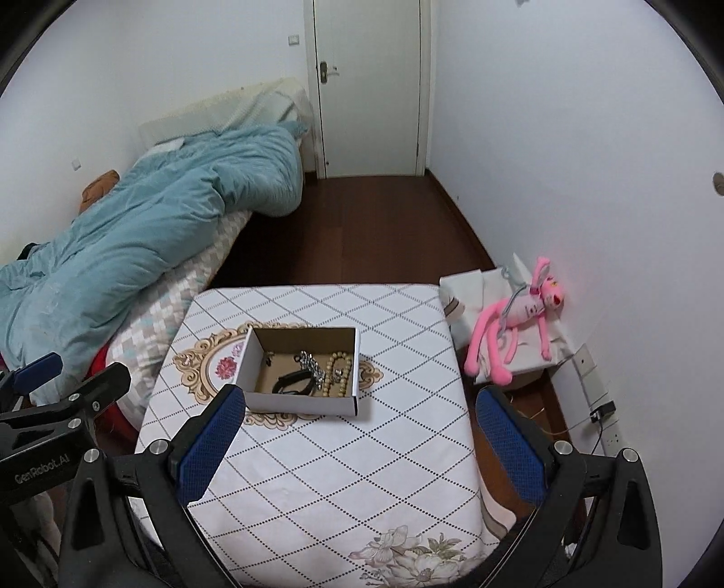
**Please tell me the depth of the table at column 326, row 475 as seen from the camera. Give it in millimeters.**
approx. 343 millimeters

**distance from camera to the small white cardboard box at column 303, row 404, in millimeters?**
approx. 379 millimeters

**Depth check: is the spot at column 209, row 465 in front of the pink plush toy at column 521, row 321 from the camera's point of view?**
yes

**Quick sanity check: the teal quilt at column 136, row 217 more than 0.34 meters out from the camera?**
yes

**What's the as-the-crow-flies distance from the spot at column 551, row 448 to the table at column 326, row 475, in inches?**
approx. 14.1 inches

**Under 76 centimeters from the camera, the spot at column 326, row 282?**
no

